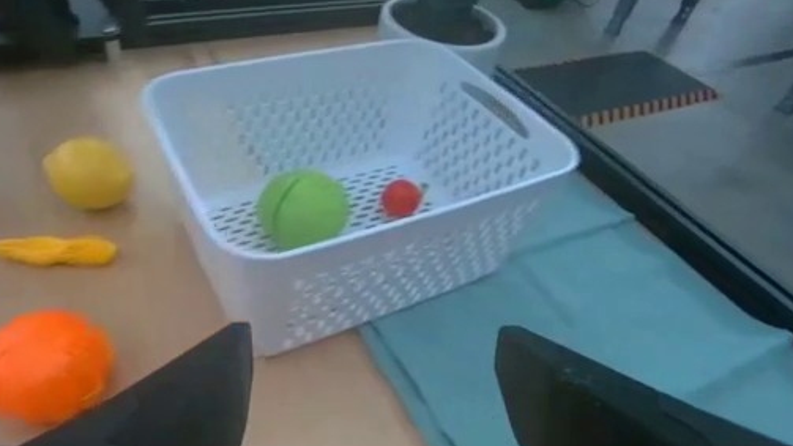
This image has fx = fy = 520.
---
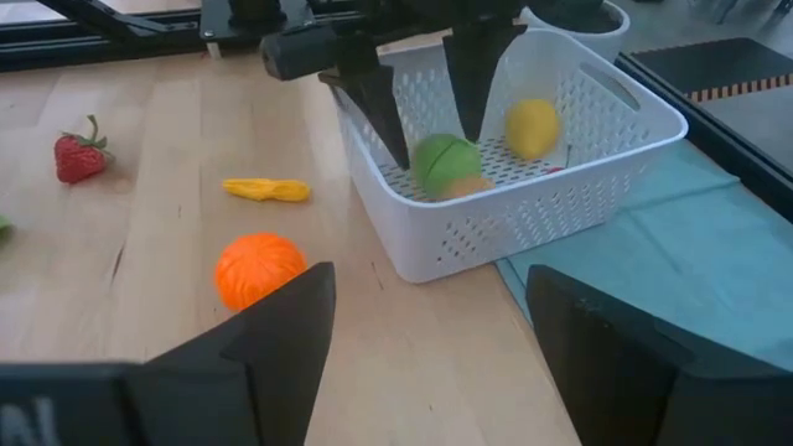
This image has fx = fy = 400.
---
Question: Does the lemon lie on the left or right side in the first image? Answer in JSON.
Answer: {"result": "left"}

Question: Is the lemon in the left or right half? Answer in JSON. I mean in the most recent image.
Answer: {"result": "right"}

